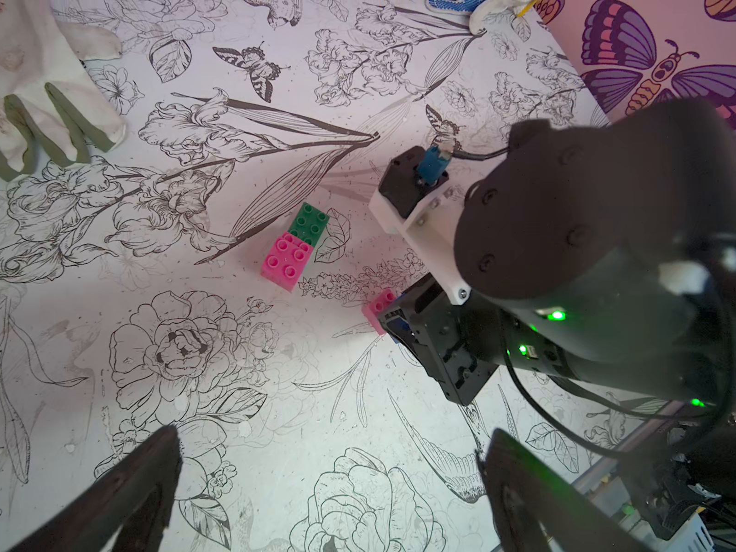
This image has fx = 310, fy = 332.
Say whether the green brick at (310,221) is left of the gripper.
yes
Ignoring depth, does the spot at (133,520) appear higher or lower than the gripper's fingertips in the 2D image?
In the 2D image, the spot at (133,520) appears lower than the gripper's fingertips.
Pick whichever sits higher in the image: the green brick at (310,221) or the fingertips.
The green brick at (310,221) is higher in the image.
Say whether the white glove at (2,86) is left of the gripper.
yes
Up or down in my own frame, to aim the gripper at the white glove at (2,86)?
It's up in the gripper's frame.
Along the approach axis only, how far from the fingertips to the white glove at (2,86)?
I'd say 27.3 cm.
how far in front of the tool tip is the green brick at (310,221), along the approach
About 24.2 cm along the axis.
